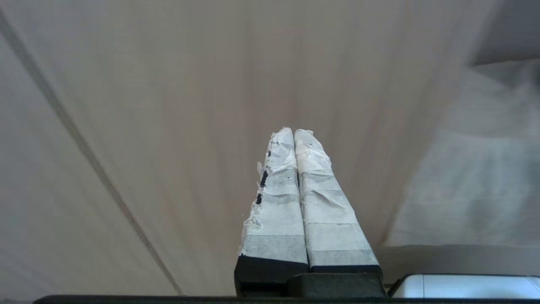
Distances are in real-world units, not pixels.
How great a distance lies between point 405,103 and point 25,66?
0.376 m

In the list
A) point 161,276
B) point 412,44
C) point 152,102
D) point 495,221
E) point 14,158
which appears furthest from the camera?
point 161,276

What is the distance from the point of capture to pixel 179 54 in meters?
0.251

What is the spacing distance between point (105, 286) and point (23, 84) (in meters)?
0.495

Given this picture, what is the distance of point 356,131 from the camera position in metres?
0.314

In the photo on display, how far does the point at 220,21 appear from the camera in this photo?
0.233m

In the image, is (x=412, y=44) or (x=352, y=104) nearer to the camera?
(x=412, y=44)

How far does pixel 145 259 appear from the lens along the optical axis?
1.681 ft

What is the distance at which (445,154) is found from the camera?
404 mm

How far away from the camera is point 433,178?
1.355ft

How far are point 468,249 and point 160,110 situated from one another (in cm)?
61.3

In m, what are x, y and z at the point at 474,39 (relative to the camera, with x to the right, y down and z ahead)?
(0.184, -0.105, 0.246)

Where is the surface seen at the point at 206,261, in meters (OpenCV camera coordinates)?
(-0.122, 0.204, 0.526)

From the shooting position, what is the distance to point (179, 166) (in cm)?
34.9

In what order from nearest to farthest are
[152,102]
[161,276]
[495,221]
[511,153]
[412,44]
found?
1. [412,44]
2. [152,102]
3. [511,153]
4. [495,221]
5. [161,276]

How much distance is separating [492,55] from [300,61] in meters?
0.628

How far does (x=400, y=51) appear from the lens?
0.252m

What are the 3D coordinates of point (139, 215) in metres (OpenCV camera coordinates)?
(-0.201, 0.093, 0.420)

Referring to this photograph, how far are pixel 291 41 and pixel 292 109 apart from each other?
7.1 centimetres

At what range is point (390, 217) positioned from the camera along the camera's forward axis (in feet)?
1.422

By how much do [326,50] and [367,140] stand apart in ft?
0.411

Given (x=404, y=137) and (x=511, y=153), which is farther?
(x=511, y=153)
